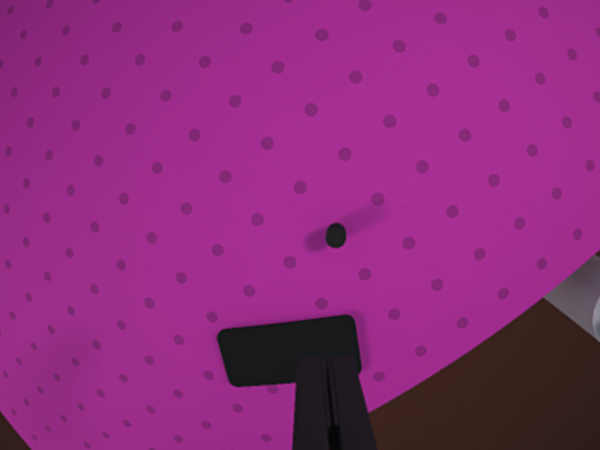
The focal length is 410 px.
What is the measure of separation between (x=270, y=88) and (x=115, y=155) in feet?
0.60

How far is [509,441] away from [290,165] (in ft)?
4.73

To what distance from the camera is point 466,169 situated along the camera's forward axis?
37.2 centimetres

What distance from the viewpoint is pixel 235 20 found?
1.217 ft

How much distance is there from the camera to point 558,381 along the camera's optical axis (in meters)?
1.17

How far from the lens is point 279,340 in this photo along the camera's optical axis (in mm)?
413

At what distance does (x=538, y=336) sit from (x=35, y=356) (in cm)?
135.9

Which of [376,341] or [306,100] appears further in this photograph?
[376,341]

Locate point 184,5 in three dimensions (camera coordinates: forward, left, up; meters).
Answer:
(0.373, 0.121, 0.230)

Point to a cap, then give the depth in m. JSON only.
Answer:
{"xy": [335, 235], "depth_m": 0.367}

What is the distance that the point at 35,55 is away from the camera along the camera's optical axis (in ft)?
1.31

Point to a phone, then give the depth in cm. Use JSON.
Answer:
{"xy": [281, 348], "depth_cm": 41.5}

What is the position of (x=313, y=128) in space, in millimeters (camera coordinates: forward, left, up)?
(382, -13, 93)

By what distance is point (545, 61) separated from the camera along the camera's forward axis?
343mm

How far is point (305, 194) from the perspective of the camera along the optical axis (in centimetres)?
39.3

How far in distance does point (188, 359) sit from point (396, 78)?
0.38m

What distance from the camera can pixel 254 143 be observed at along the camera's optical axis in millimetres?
390
